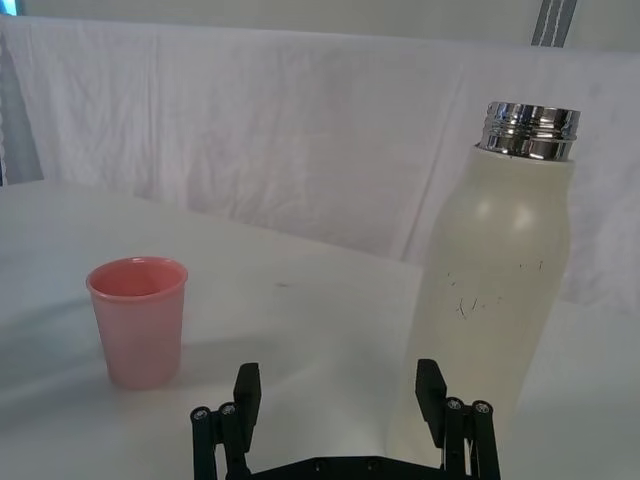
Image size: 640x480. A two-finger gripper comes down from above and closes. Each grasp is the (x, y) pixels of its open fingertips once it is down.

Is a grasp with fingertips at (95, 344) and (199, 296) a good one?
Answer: Yes

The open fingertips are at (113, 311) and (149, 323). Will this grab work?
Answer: No

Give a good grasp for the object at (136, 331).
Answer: [[72, 317], [202, 302]]

